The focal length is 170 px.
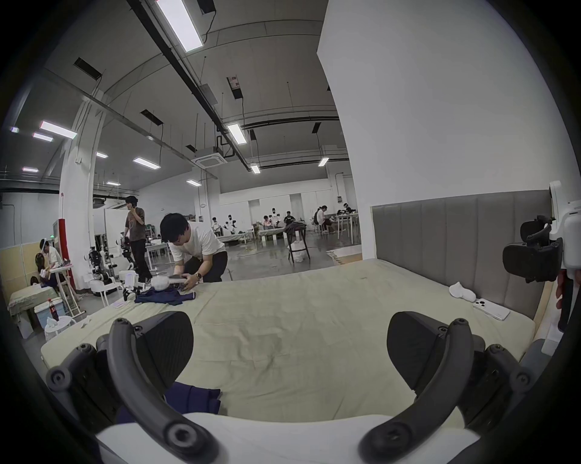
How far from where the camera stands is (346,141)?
5.132 feet

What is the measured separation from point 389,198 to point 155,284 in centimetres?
164.6

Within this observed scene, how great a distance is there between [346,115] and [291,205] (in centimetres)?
640.2

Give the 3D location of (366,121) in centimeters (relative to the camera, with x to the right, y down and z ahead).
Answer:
(59.7, -87.1, 108.4)

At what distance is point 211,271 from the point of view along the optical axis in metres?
1.26

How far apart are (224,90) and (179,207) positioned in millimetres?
5911

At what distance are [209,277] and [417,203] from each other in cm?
145.5

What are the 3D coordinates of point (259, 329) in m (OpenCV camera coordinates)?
(-0.110, 0.339, 0.537)

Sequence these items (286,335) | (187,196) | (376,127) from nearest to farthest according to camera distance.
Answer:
1. (286,335)
2. (376,127)
3. (187,196)

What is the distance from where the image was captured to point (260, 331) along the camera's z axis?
20.46 inches

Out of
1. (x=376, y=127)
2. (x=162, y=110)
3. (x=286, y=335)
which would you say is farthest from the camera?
(x=162, y=110)

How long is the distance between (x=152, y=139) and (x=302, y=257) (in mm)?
6039

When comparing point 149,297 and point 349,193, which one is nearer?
point 149,297

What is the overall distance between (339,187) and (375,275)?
7.64 metres

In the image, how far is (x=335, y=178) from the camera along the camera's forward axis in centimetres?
784.1

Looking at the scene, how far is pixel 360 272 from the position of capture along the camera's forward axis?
3.102 feet

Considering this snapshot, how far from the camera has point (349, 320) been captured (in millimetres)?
518

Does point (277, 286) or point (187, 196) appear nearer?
point (277, 286)

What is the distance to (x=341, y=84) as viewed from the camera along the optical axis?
4.113 ft

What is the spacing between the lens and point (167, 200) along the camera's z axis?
7.35 meters

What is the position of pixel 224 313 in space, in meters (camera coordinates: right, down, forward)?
(-0.285, 0.352, 0.661)

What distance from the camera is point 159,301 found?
763 mm
